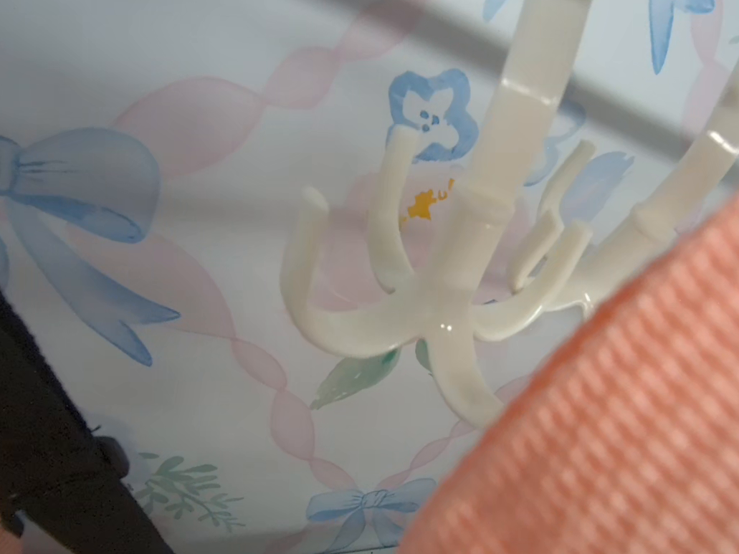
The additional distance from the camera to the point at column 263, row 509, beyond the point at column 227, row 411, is 81 mm.
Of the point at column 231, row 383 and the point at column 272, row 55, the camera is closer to the point at column 272, row 55.
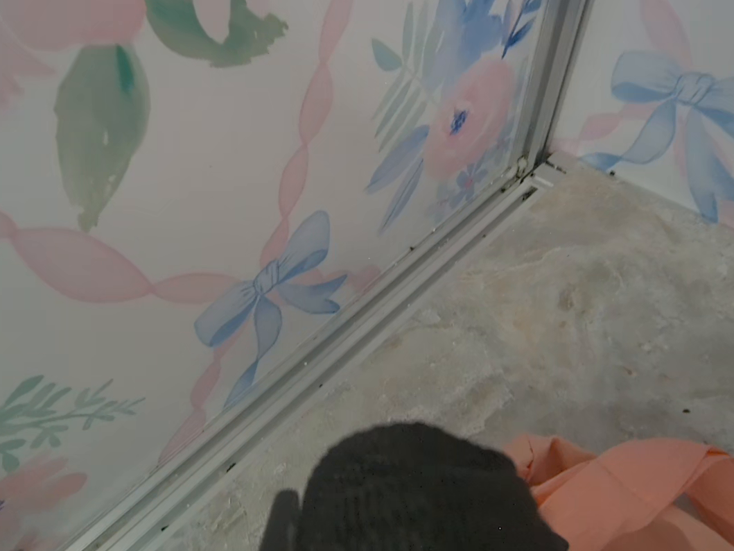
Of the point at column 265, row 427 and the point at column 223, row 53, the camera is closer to the point at column 223, row 53.
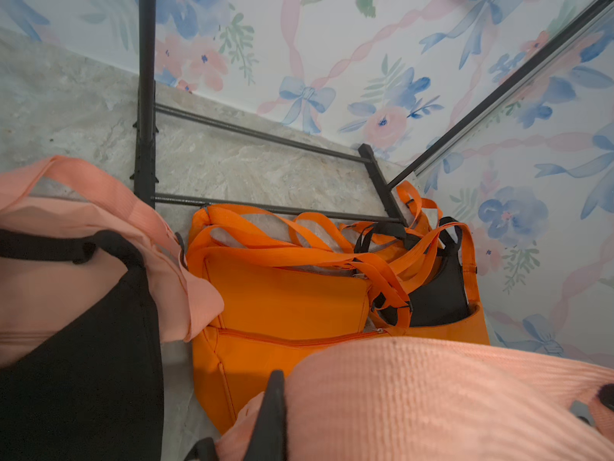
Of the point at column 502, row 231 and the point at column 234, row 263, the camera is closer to the point at column 234, row 263.
